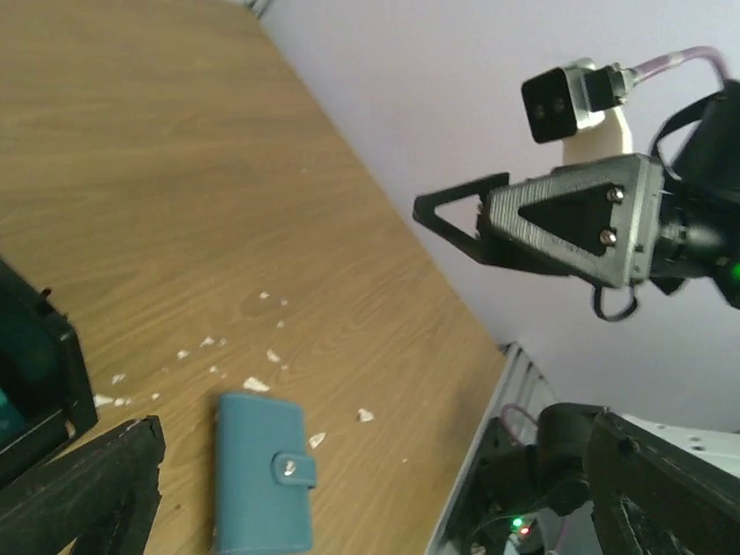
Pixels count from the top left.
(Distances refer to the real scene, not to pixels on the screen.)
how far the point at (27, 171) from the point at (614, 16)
0.655 m
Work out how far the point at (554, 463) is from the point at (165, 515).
0.330 m
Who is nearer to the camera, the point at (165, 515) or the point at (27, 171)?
The point at (165, 515)
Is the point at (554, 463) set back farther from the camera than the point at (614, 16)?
No
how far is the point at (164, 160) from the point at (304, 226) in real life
0.163 m
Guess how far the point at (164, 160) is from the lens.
0.424 m
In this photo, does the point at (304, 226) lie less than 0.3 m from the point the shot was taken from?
No
